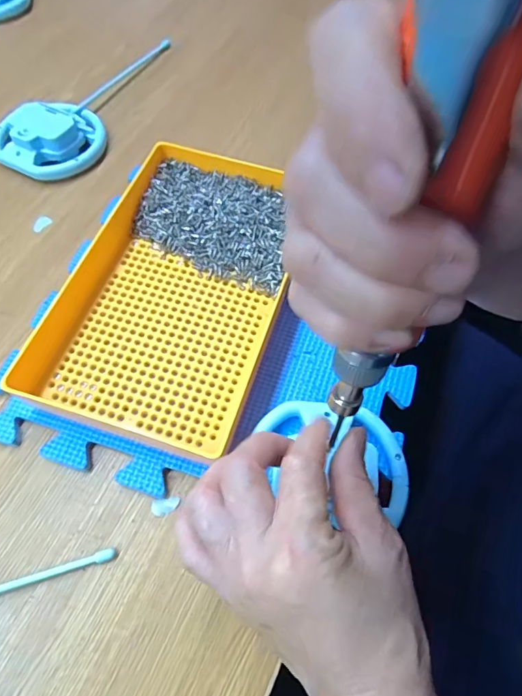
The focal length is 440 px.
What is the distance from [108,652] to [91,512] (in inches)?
3.13

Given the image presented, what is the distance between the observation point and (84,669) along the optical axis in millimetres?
241

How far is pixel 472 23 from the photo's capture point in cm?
8.2

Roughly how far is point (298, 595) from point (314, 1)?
4.226ft

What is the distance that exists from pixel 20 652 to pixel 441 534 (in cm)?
27.6

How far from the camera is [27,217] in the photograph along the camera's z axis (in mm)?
406

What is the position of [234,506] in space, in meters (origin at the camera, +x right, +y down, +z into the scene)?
(-0.012, 0.068, 0.187)

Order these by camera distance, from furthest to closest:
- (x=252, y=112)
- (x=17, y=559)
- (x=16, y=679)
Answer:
(x=252, y=112) > (x=17, y=559) > (x=16, y=679)

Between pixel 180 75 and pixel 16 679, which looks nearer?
pixel 16 679

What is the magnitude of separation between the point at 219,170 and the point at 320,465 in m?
0.287

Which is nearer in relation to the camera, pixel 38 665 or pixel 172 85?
pixel 38 665

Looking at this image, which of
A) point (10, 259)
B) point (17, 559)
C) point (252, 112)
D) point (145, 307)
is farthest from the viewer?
point (252, 112)

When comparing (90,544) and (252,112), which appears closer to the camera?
(90,544)

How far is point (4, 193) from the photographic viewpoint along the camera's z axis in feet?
1.386

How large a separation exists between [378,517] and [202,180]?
12.19 inches

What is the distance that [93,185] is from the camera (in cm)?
43.1

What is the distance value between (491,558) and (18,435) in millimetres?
334

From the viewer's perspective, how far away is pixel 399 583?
17.2cm

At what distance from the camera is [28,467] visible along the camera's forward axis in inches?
11.65

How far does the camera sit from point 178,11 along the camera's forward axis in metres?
1.133

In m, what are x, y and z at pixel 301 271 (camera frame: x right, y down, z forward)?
(0.012, -0.022, 0.126)

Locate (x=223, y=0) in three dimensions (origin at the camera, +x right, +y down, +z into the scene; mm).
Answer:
(-93, -855, 1114)

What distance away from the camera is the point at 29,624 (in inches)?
9.91
